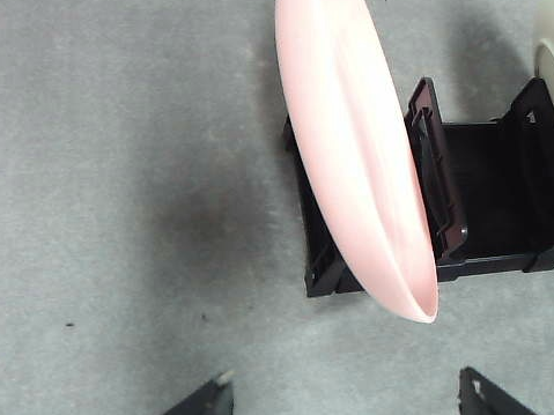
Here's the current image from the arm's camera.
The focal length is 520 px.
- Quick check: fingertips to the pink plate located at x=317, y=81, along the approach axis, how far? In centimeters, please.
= 7.8
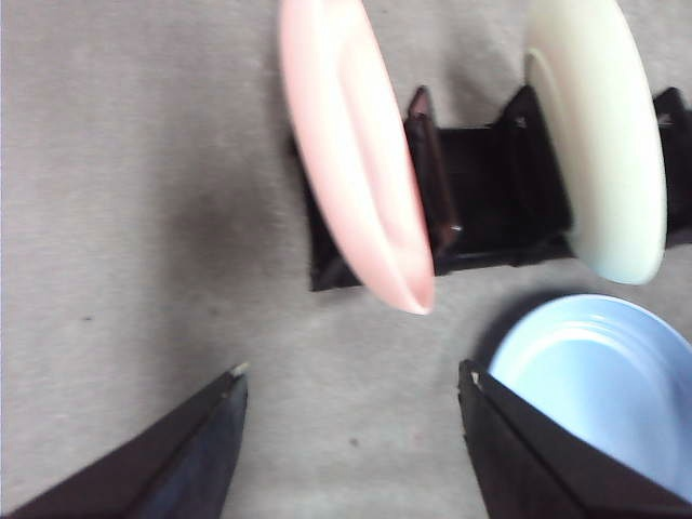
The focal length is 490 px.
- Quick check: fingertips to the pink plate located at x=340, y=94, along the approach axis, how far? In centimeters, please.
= 8.0
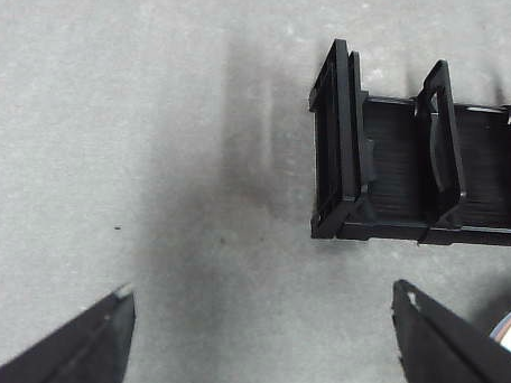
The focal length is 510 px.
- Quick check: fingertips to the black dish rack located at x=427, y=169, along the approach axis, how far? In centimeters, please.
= 26.3
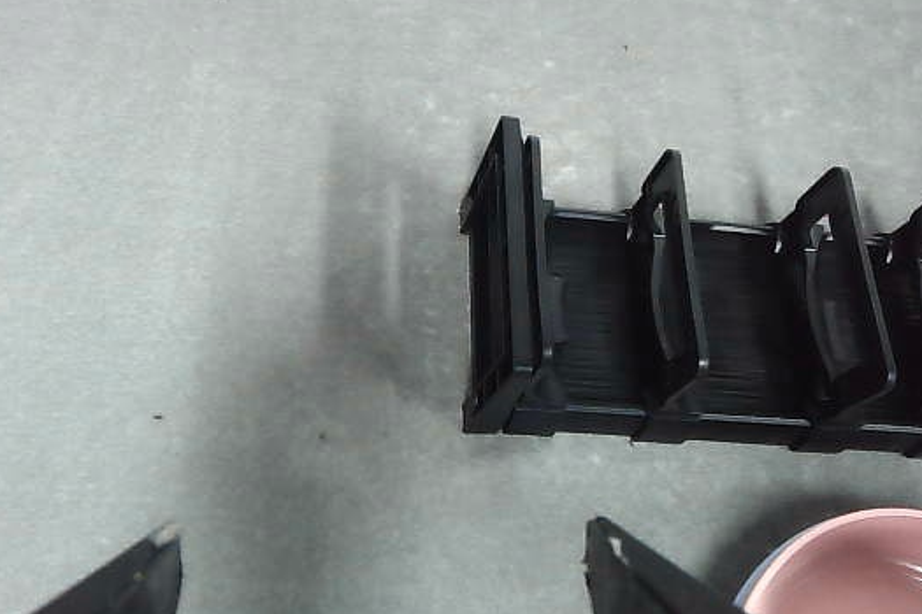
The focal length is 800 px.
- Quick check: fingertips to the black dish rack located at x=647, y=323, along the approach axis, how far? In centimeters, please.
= 26.6
